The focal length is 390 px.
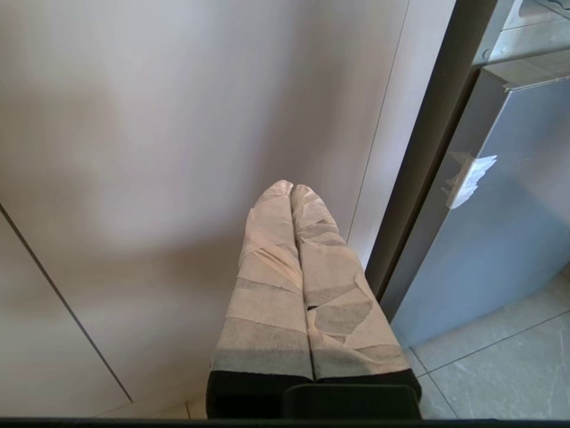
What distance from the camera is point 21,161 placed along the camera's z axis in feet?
1.14

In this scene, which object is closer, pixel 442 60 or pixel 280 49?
pixel 280 49

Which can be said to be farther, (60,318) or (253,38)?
(60,318)

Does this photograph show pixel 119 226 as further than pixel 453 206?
No

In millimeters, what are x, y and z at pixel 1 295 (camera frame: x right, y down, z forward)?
(-349, 100, 449)

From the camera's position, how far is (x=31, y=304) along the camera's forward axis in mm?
481

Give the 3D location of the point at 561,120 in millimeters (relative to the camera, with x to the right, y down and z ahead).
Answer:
(381, -129, 569)

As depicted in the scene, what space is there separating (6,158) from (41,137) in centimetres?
3.8

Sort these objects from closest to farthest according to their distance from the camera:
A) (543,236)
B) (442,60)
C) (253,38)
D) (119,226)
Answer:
1. (253,38)
2. (119,226)
3. (442,60)
4. (543,236)

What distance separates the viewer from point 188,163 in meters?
0.44

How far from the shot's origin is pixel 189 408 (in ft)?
3.26

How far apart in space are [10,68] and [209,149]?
20.1cm

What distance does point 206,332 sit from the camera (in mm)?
745

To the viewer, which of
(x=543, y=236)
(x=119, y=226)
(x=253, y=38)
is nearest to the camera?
(x=253, y=38)

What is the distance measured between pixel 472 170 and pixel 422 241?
0.18m

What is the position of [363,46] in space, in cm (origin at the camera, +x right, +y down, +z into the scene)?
(8.5, -18.5, 43.7)

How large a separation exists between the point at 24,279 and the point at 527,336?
127.8 centimetres

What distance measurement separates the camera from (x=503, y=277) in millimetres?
985

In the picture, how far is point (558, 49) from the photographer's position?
1.852 feet

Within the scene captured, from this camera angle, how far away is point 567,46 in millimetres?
570

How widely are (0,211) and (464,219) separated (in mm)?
650

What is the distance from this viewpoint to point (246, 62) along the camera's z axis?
38.6 cm

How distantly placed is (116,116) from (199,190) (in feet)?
0.47
